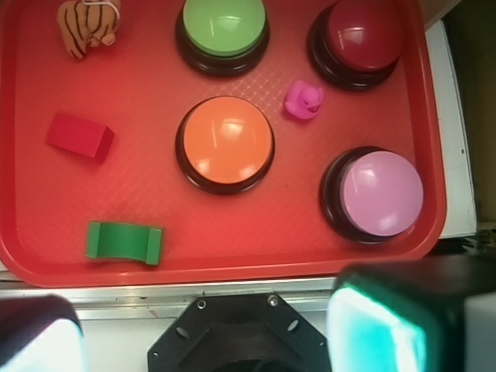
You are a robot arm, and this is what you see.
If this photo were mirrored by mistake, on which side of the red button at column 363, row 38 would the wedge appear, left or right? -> right
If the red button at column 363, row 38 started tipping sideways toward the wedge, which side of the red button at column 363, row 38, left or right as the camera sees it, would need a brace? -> left
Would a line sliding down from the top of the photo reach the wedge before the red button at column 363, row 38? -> no
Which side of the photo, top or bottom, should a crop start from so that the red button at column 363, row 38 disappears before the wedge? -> top
